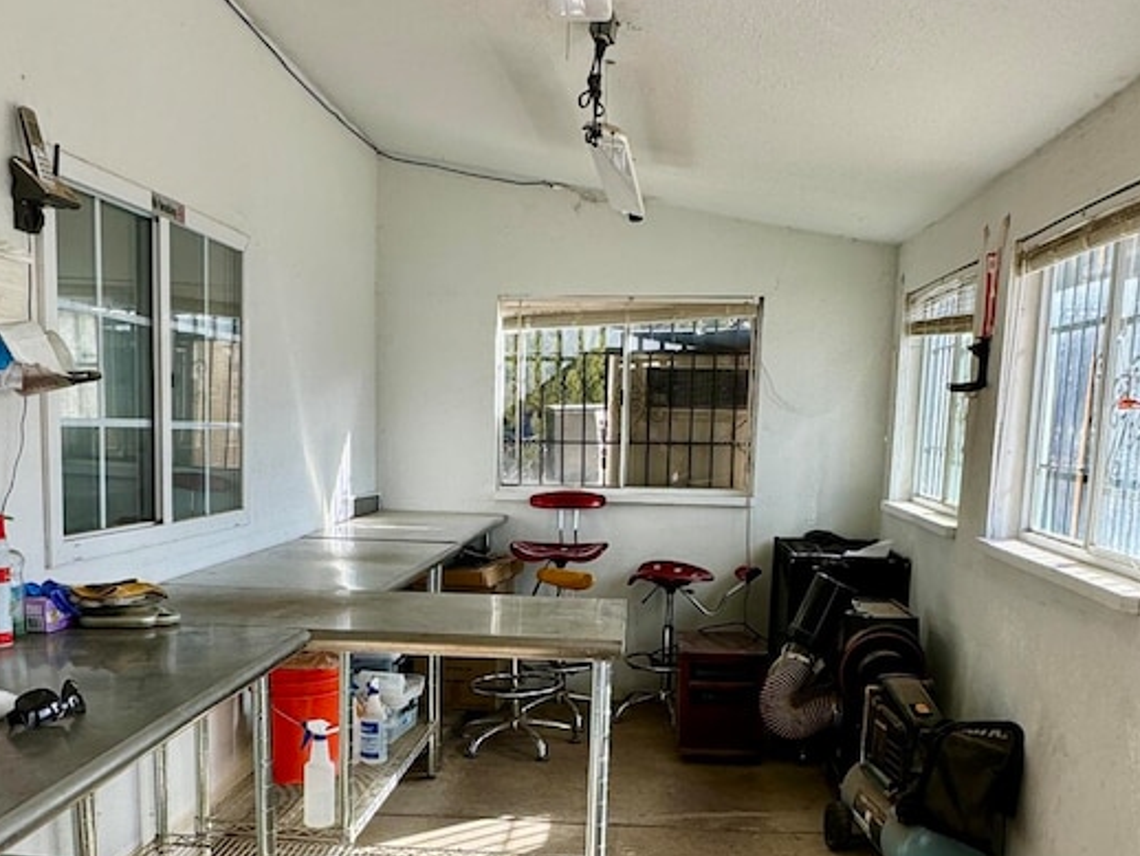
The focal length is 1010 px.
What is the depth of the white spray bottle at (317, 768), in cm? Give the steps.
Endpoints: (319, 719), (319, 831)
Physical size ≈ 36.9 cm
Size in pixels = 831 − 719 = 112 px
Depth = focal length × physical size ÷ size in pixels = 1010 × 36.9 ÷ 112 = 332.8 cm
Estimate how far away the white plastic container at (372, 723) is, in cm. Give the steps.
Endpoints: (373, 683), (372, 764)
Physical size ≈ 29.7 cm
Size in pixels = √((373 − 372)² + (764 − 683)²) = 81 px
Depth = focal length × physical size ÷ size in pixels = 1010 × 29.7 ÷ 81 = 370.3 cm
